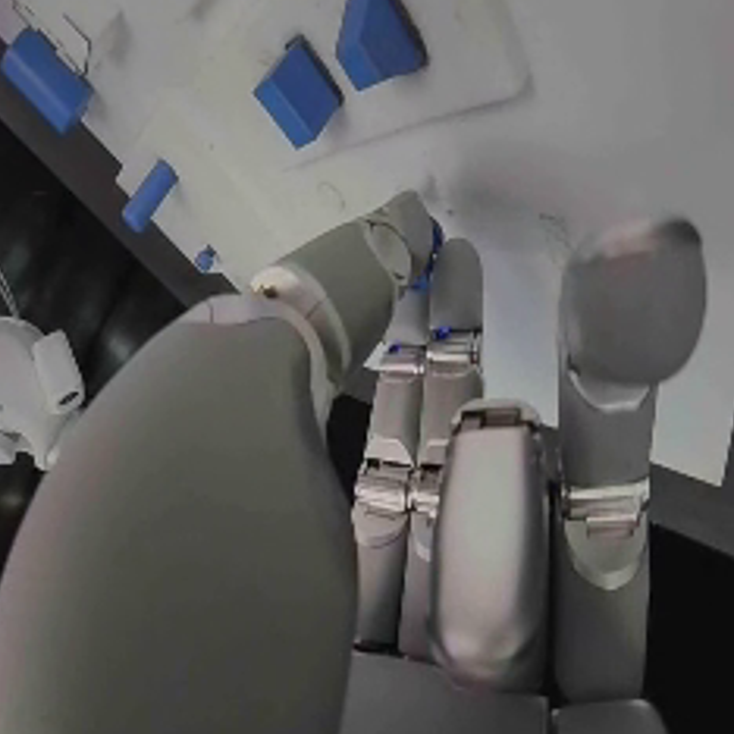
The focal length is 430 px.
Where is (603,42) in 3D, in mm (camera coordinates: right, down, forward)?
(54, -59, 78)

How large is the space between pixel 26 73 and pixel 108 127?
0.071 meters

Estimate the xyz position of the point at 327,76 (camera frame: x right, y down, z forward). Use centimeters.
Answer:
(-1.1, -7.3, 12.2)

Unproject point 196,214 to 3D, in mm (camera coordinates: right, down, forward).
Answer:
(-113, -84, 264)

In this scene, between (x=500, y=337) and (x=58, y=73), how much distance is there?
29.2 cm

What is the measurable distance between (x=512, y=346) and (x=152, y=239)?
1.377 feet

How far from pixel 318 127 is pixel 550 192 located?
72 millimetres

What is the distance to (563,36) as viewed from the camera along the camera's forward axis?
0.083 m

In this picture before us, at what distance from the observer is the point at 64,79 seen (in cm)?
20.4

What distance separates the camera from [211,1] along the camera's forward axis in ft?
0.422

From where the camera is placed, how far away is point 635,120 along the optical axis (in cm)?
8.7

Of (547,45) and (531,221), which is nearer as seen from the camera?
(547,45)

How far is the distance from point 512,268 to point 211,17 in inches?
5.43

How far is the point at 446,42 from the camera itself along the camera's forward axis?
9.4 centimetres

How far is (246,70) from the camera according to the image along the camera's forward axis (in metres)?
0.138

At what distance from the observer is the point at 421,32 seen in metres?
0.095

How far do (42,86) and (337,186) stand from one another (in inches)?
8.08

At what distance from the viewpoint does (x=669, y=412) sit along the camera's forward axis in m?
0.156

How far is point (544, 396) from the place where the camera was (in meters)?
0.212
